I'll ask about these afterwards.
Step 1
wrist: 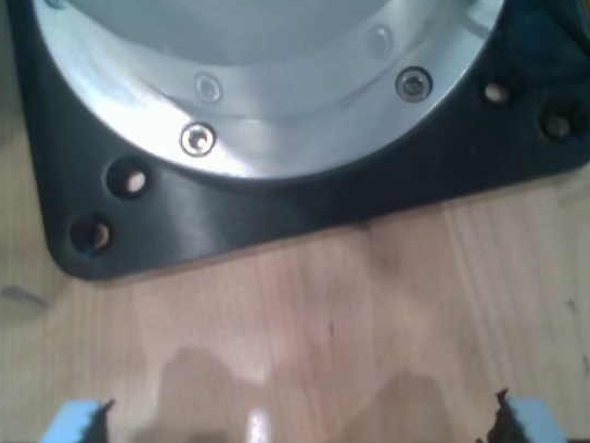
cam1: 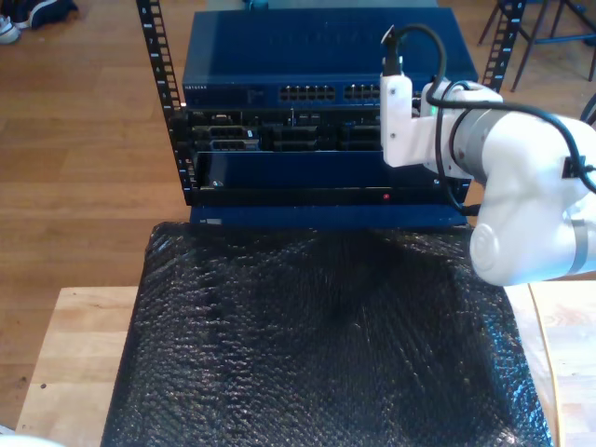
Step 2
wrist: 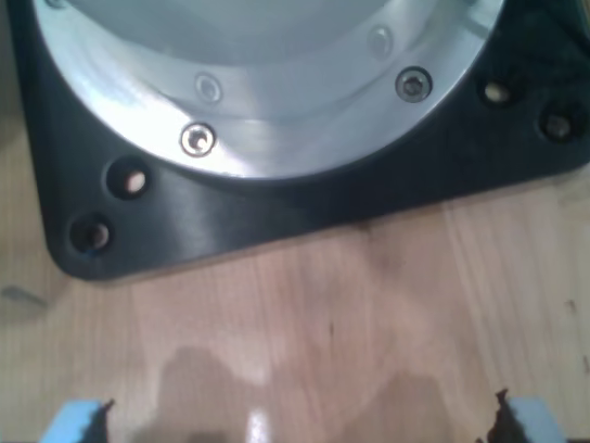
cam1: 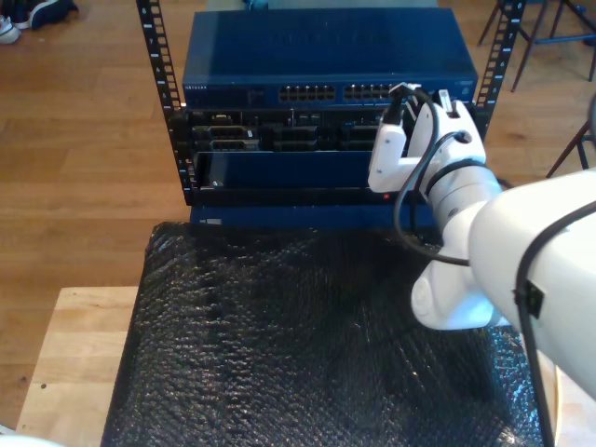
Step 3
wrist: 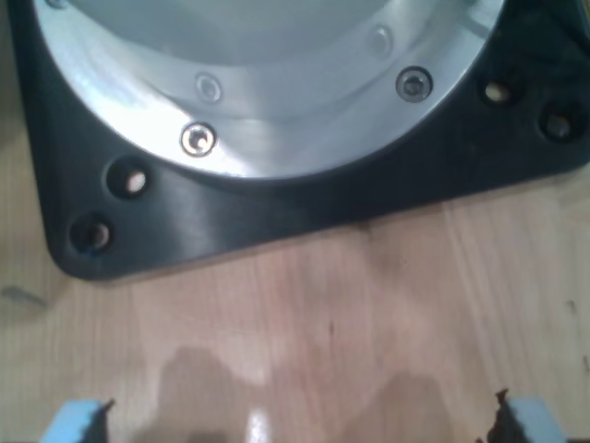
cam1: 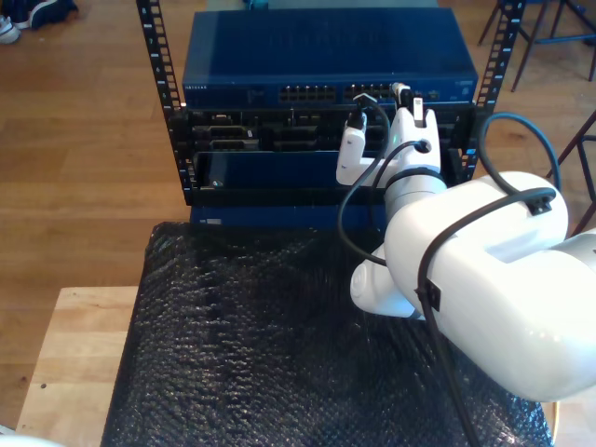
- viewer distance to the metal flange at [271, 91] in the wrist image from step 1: 121 millimeters
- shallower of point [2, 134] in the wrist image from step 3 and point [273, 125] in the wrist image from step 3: point [273, 125] in the wrist image from step 3
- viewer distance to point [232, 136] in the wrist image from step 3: 156 millimeters
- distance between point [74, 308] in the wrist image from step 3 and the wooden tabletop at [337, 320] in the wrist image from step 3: 70 millimeters
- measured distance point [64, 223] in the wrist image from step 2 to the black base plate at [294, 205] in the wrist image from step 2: 62 millimeters
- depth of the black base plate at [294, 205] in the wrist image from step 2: 159 millimeters
